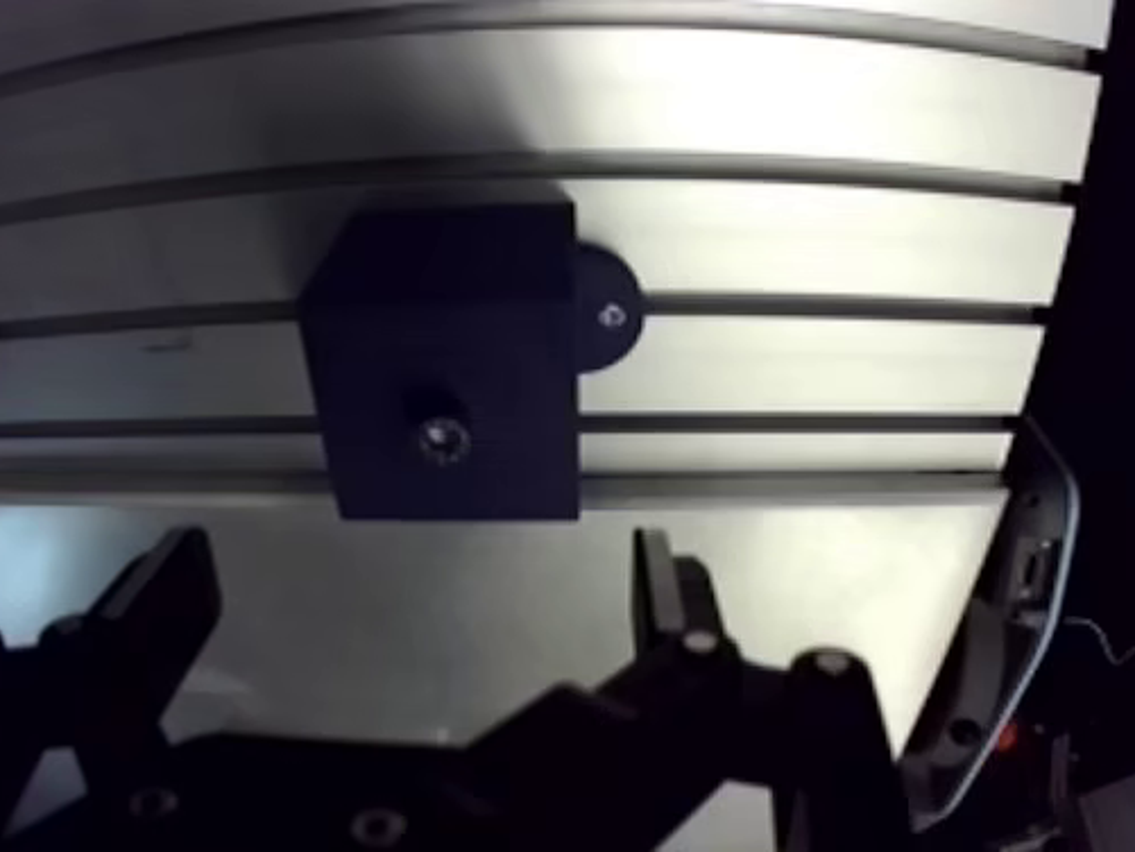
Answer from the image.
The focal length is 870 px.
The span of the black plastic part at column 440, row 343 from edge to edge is 72 mm.
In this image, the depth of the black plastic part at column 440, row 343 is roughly 227 mm.
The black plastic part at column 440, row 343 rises 72 mm from the tabletop.
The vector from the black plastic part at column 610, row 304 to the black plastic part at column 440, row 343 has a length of 77 mm.
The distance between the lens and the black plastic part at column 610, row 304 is 284 mm.
